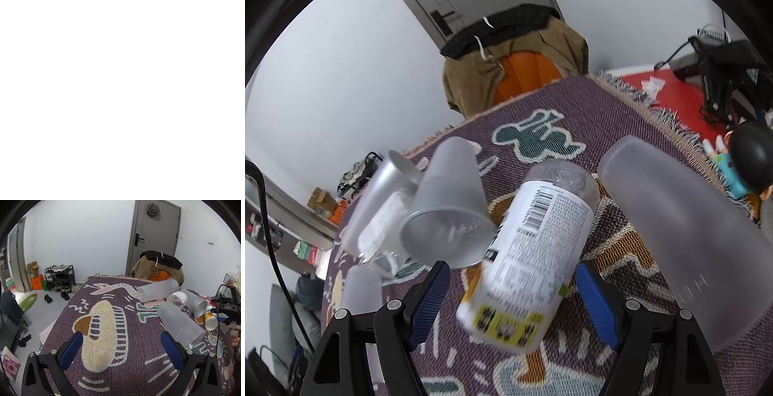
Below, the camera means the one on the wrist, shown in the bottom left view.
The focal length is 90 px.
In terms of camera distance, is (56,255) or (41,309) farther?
(56,255)

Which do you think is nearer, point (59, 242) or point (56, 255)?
point (59, 242)

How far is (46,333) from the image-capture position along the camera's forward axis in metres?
0.461

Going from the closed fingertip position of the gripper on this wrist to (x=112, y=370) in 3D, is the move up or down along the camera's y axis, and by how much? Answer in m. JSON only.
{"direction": "down", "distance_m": 0.091}

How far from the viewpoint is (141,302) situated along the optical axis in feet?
1.078

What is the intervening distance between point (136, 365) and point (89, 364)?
0.305 ft

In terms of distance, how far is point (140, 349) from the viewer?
187 millimetres

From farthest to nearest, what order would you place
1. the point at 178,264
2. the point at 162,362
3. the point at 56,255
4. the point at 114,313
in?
the point at 56,255, the point at 178,264, the point at 114,313, the point at 162,362

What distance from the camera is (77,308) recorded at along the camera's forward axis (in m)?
0.264

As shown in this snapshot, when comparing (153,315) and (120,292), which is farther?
(120,292)

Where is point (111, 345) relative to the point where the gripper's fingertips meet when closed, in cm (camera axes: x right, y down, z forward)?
(-2.2, 5.4, 5.9)

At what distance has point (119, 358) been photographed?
0.166m

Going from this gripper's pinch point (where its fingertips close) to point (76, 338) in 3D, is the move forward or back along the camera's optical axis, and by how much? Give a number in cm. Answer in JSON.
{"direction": "back", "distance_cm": 4.0}

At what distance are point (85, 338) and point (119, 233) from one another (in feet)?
5.212

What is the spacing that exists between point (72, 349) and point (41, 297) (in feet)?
6.666

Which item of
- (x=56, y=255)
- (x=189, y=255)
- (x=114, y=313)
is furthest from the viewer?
(x=56, y=255)

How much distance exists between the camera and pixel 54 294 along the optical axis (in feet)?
4.905

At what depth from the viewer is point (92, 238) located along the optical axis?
47.84 inches

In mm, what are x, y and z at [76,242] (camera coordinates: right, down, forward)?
(-792, -1099, 1220)

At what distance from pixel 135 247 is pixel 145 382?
1647 mm

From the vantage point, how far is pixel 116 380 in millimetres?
129

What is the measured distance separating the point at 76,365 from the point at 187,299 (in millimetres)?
428

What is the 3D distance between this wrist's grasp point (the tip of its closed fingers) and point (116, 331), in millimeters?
96

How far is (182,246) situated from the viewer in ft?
3.497

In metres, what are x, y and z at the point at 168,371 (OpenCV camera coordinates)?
(0.102, 0.144, 0.141)

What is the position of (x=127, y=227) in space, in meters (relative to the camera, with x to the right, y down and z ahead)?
(0.099, -1.258, 1.113)

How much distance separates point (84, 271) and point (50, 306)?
2.966ft
